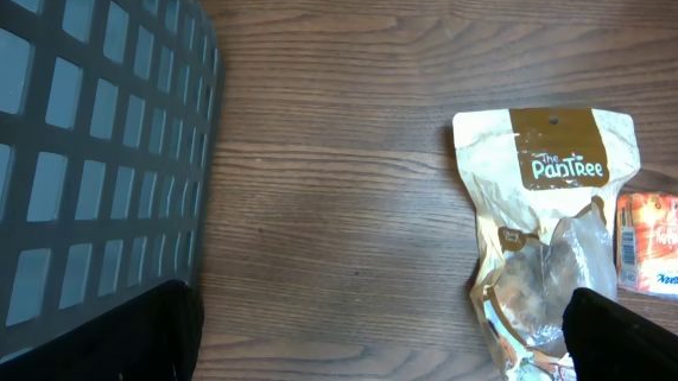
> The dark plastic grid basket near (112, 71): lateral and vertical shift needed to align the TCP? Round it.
left by 12 cm; up by 3 cm
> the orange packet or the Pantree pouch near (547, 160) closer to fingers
the Pantree pouch
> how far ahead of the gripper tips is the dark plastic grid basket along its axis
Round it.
11 cm
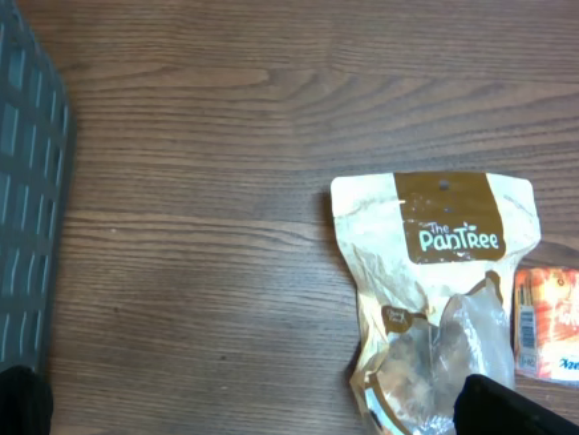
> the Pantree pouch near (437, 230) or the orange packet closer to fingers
the Pantree pouch
